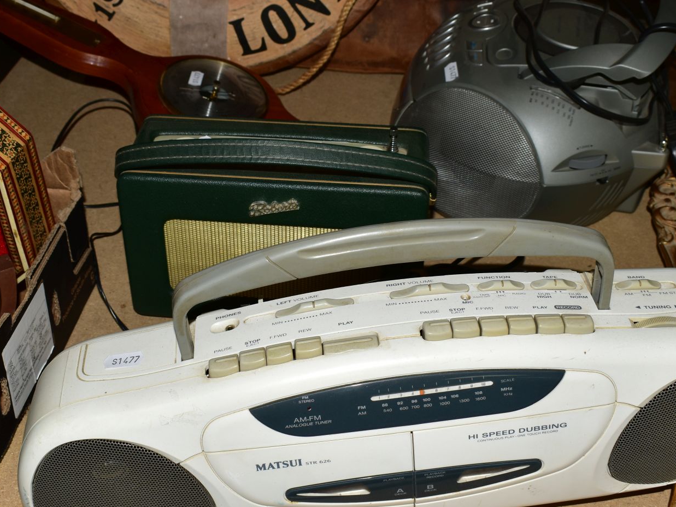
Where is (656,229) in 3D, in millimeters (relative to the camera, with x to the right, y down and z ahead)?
(359, -27, 956)

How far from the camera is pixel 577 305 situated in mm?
625

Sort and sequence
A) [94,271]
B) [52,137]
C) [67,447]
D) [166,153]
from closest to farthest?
[67,447], [166,153], [94,271], [52,137]

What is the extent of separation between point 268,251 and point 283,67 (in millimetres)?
620

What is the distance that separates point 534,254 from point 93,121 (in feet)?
2.30

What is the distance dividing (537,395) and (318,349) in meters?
0.17

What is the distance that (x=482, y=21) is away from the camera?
0.92 m

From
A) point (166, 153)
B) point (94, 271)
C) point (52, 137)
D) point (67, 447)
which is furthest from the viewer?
point (52, 137)

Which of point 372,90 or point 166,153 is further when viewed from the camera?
point 372,90

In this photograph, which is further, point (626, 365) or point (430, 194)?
point (430, 194)

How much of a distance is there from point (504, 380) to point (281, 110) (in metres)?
0.52

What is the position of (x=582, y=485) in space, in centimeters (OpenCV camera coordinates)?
(20, 19, 68)

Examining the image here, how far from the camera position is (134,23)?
1106 millimetres

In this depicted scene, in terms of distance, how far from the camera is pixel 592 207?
0.93 m

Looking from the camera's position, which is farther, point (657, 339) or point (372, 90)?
point (372, 90)

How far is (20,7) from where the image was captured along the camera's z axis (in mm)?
1034

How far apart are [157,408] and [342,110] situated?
2.12 feet

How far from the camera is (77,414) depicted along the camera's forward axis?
1.90ft

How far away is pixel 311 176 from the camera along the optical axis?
73 cm

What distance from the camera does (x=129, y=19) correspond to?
1.11 m

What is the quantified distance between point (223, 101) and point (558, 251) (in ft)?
1.68

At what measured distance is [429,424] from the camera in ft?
1.99

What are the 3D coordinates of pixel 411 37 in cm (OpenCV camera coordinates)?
(10, -30, 114)
